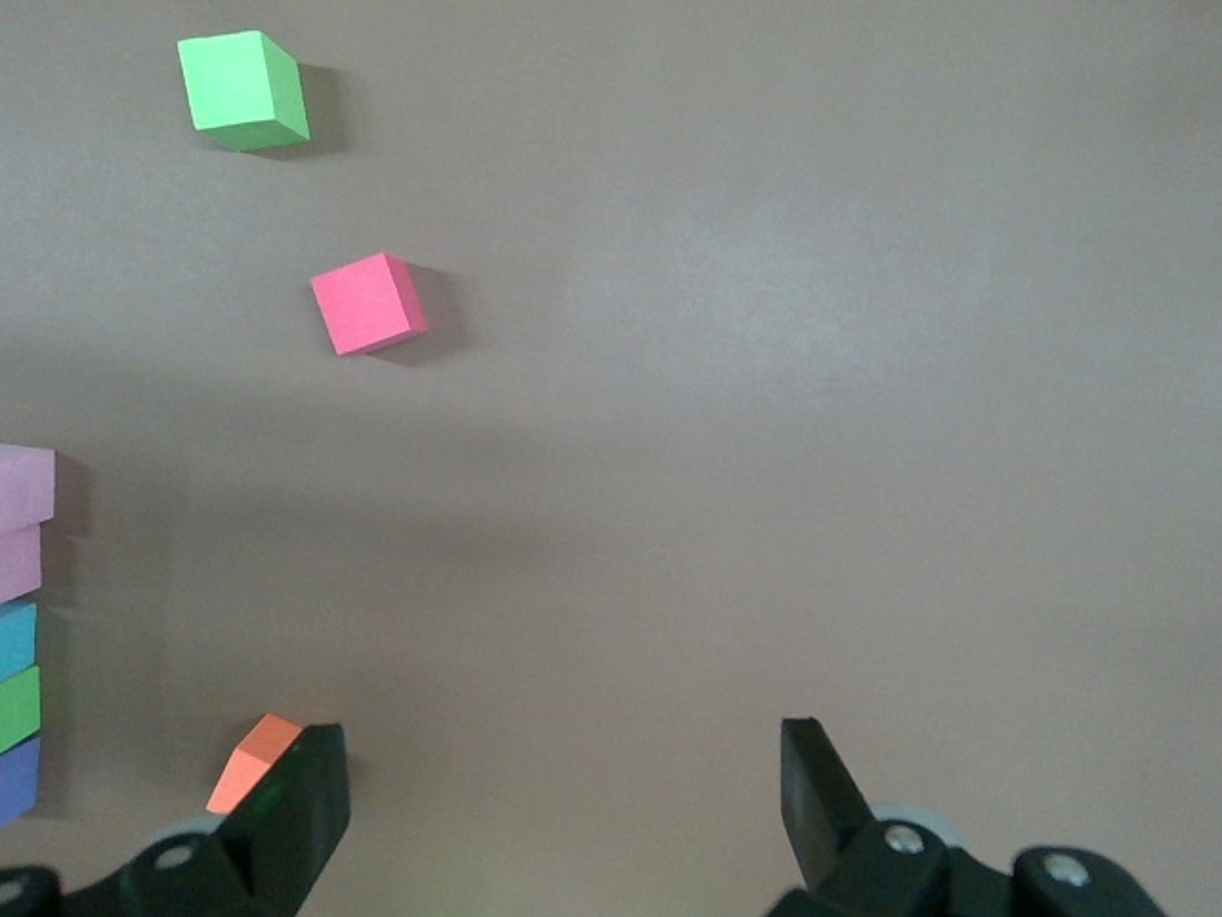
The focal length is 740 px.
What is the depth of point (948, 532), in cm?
63.2
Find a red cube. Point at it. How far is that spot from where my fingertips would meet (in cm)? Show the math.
Where the fingertips would meet: at (567, 730), depth ≈ 16.4 cm
Red cube: at (367, 302), depth ≈ 55.0 cm
Ahead = object depth − fingertip depth = 55.0 − 16.4 = 38.6 cm
Right of the fingertips ≈ -17.4 cm
Down from the fingertips ≈ -17.8 cm
Straight-line distance = √(ahead² + right² + down²) = √(38.6² + (-17.4)² + (-17.8)²) = 45.9 cm
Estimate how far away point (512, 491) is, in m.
0.63
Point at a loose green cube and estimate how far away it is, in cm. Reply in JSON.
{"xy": [245, 90], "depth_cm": 52.9}
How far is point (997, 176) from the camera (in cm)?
58.9
